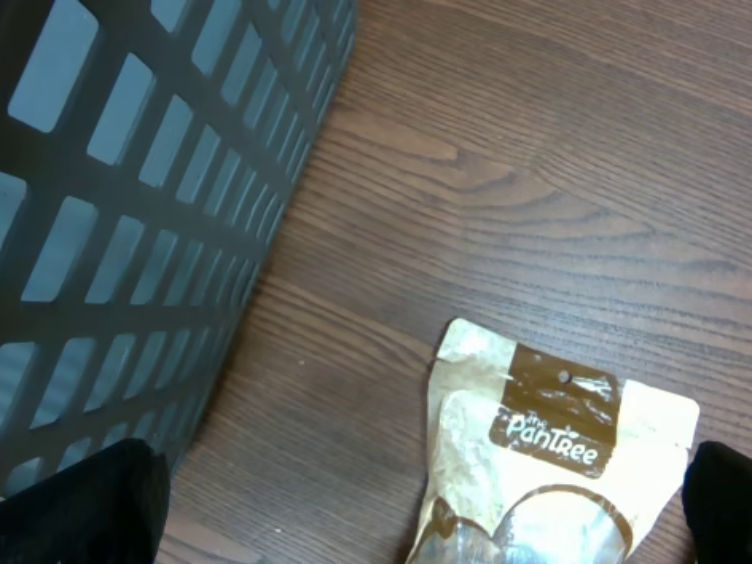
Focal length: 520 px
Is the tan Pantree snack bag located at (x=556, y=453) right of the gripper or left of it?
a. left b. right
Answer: b. right
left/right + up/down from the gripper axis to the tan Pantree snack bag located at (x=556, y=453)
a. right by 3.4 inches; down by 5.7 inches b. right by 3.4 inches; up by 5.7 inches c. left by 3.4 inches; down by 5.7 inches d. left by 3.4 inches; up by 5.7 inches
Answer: a. right by 3.4 inches; down by 5.7 inches
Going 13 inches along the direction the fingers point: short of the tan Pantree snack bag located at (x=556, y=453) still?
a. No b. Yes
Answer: a. No
